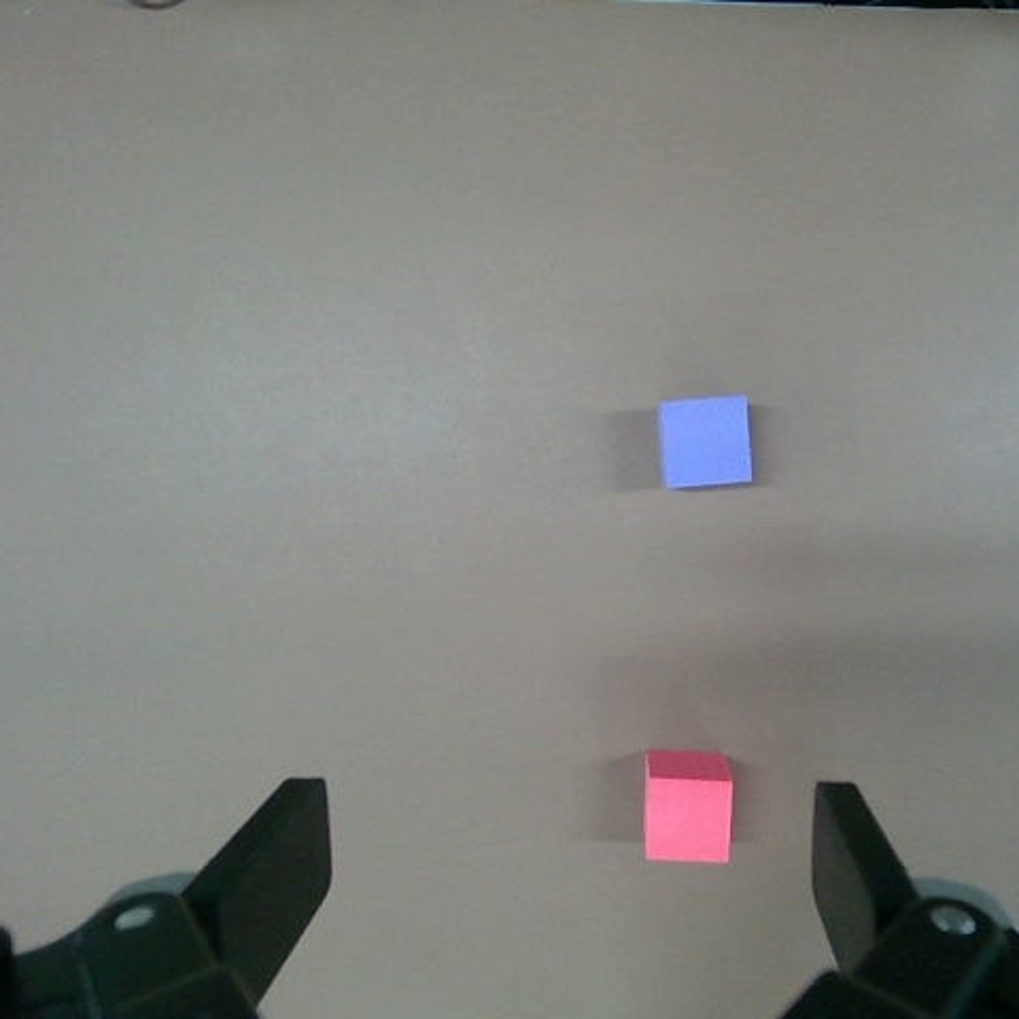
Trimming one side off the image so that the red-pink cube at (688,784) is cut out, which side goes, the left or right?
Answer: right
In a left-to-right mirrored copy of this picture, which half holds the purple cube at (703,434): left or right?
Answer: left
